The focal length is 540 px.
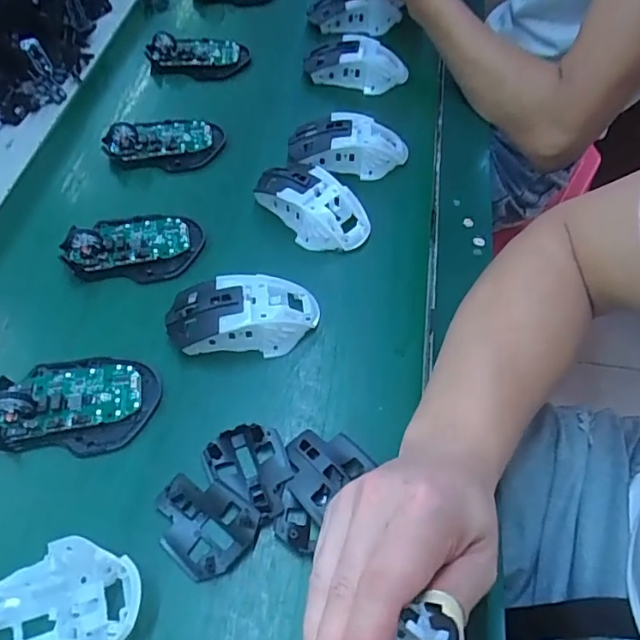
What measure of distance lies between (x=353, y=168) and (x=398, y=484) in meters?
0.351

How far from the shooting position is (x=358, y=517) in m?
0.251

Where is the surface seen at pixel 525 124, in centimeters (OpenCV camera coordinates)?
(19.6, -18.6, 51.7)

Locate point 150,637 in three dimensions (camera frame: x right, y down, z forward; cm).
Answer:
(-10.0, 18.8, 32.1)

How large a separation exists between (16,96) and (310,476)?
0.508 metres

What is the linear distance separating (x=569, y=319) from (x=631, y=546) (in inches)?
6.99

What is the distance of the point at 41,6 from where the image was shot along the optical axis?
60.3 centimetres

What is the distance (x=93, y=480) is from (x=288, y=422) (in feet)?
0.457

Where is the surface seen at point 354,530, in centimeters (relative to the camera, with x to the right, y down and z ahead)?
(1.6, 9.6, 24.8)

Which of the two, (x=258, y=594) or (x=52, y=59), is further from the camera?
(x=52, y=59)

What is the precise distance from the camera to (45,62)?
0.585 metres

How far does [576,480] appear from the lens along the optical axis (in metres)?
0.435

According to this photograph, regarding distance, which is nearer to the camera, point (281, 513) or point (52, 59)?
point (281, 513)

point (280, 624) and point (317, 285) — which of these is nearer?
point (280, 624)

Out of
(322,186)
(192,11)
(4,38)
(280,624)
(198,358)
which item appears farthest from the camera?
(192,11)

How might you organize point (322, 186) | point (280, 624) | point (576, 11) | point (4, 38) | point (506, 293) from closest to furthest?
point (280, 624)
point (506, 293)
point (322, 186)
point (4, 38)
point (576, 11)

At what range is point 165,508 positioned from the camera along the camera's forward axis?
354 mm

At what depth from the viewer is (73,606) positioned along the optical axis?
317 mm

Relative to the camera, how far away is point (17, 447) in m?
0.376

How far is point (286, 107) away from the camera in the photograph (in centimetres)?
62.1

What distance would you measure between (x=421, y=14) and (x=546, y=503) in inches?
21.76

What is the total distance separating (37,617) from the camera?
1.052 feet

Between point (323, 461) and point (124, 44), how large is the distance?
55.9 cm
